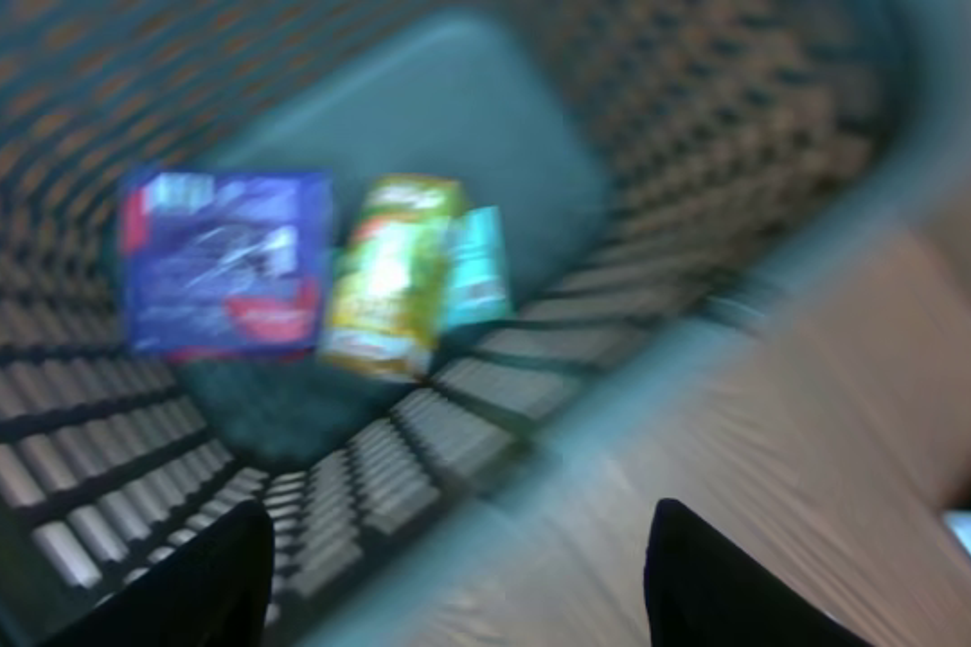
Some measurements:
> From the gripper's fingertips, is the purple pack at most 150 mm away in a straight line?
No
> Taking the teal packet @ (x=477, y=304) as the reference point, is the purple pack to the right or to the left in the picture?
Left
